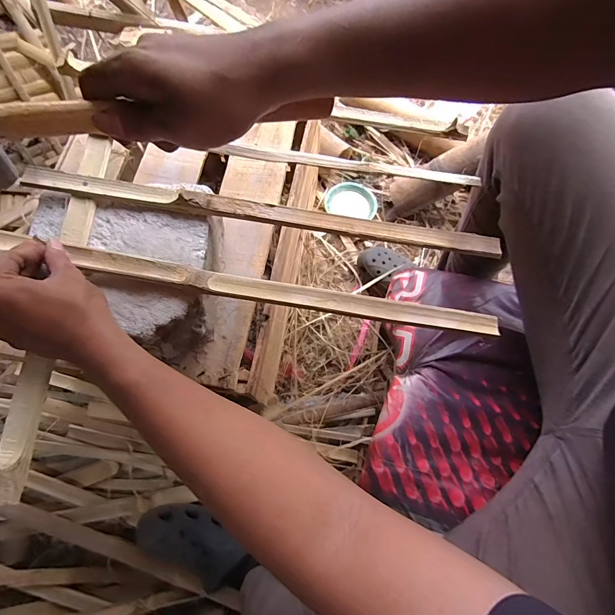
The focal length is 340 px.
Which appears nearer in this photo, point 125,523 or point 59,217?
point 59,217

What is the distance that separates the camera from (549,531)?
0.30 m

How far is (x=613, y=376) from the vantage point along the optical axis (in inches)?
14.18

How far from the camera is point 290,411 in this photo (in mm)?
673

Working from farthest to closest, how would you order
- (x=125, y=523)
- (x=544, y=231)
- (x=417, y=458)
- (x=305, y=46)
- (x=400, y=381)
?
1. (x=125, y=523)
2. (x=400, y=381)
3. (x=417, y=458)
4. (x=544, y=231)
5. (x=305, y=46)

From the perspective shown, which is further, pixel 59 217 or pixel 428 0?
pixel 59 217

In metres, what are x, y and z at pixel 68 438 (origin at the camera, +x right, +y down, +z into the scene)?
(-0.430, 0.238, 0.588)

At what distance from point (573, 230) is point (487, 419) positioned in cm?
26.1

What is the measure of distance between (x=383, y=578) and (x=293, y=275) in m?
0.68

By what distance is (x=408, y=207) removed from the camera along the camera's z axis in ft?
2.84

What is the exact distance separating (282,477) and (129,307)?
22.9cm

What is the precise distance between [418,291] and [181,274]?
38.8 cm

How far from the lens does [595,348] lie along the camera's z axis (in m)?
0.37

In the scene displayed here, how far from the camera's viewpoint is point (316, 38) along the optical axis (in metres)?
0.20

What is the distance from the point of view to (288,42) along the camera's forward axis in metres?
0.20

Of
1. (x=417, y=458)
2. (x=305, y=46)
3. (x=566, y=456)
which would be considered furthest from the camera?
(x=417, y=458)

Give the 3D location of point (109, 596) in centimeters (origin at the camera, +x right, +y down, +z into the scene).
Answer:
(-34.9, 51.0, 56.4)

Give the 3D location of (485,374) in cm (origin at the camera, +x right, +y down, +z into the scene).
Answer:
(26.3, 10.1, 50.1)

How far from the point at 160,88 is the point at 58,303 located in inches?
7.25

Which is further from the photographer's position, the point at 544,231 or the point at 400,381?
the point at 400,381

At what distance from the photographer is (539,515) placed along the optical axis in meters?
0.31

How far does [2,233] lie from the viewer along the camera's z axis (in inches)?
13.21

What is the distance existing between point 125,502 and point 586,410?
698 mm
